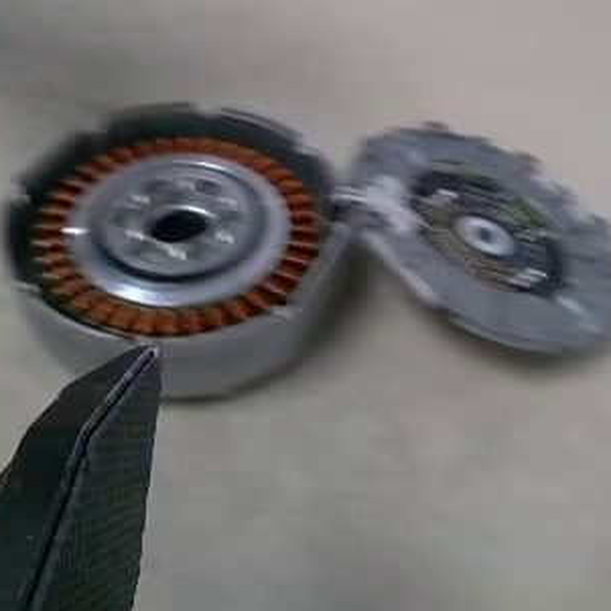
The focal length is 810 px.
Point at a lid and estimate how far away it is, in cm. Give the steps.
Position in the image: (490, 240)
Opposite edges: (374, 139), (603, 340)
Size in pixels = sqrt((603 - 374)^2 + (340 - 139)^2) = 305 px
True size ≈ 8.7 cm
Depth = focal length * true size / size in pixels = 810 * 8.7 / 305 = 23.1 cm
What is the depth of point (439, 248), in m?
0.22
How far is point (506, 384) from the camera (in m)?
0.21
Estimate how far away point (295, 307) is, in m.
0.20
